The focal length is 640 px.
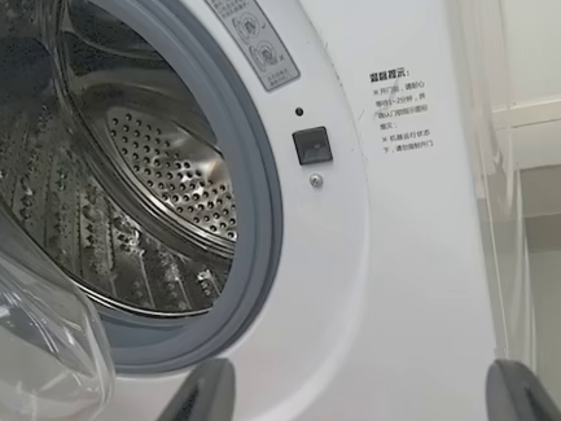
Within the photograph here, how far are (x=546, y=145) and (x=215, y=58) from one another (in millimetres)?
831

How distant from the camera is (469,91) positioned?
1.112ft

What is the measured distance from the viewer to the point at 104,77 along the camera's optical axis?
73.7cm

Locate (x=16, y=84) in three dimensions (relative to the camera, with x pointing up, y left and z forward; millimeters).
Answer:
(118, 250, 649)

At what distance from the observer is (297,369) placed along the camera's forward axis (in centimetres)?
45.2

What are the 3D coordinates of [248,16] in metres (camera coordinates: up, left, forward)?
(0.105, 0.016, 0.362)

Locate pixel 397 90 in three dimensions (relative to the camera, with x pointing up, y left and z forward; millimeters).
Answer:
(62, -62, 334)

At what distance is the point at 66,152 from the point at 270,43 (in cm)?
43.9

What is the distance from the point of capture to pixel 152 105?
0.730 m

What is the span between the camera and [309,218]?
40.1 cm

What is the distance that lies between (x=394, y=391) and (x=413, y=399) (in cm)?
1.4

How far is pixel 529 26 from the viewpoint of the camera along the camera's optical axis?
99.9 centimetres

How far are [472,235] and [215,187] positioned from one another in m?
0.453

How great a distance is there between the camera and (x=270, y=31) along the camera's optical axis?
0.362 m

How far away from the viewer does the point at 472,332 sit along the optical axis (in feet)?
1.224

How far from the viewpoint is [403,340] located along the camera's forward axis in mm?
392

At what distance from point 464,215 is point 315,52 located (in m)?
0.122

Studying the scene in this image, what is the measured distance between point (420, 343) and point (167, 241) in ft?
1.506
